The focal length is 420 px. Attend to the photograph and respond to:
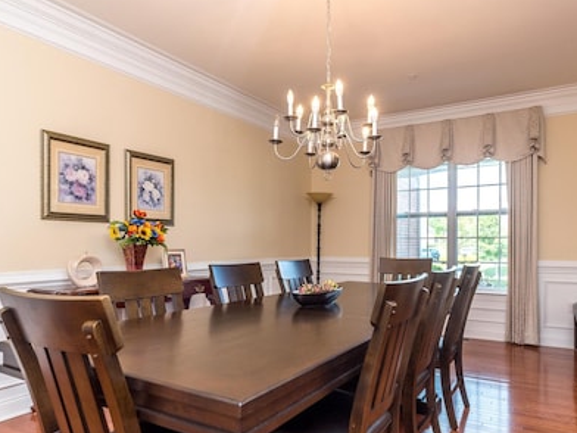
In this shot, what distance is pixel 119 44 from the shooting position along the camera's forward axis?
11.3 feet

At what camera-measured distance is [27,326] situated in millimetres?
1141

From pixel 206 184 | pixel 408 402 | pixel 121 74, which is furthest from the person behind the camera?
pixel 206 184

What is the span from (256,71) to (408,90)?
62.1 inches

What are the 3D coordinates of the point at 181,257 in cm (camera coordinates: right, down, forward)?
(-95, 38, 384)

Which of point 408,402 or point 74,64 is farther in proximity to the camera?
point 74,64

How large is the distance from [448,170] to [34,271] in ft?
14.1

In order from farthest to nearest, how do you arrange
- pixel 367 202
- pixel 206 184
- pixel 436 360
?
pixel 367 202 → pixel 206 184 → pixel 436 360

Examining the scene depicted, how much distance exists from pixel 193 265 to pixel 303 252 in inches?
79.4

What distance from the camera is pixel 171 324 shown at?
6.11ft

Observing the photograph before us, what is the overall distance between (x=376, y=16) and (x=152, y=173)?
217cm

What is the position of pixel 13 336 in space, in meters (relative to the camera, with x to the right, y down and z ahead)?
(-0.76, 0.34, 1.20)

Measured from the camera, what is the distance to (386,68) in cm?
387

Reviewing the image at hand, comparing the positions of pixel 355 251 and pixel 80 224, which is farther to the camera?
pixel 355 251

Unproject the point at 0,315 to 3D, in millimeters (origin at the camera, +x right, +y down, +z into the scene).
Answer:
(-783, 276, 1187)

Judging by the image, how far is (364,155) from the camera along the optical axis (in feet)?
9.15

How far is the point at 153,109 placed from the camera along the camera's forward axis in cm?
378

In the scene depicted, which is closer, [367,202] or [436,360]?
[436,360]

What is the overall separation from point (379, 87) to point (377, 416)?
11.8ft

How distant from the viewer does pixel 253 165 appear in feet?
16.1

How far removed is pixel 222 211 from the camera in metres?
4.44

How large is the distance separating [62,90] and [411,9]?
97.9 inches

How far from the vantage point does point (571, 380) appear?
311 centimetres
